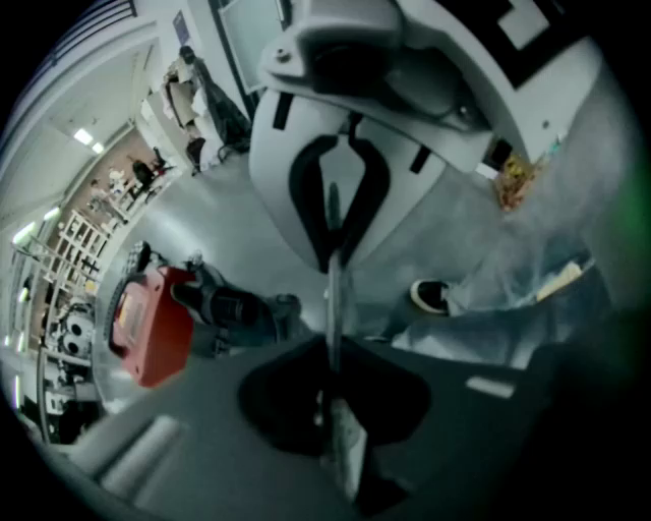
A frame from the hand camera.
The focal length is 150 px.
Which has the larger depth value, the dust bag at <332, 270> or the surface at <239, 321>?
the surface at <239, 321>

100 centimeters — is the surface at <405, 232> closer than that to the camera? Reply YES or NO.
YES

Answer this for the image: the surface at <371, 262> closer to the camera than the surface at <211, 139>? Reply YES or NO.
YES

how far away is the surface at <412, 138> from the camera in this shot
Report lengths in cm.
approximately 6.1 centimeters

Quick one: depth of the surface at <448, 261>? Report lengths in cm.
approximately 58.9 centimeters

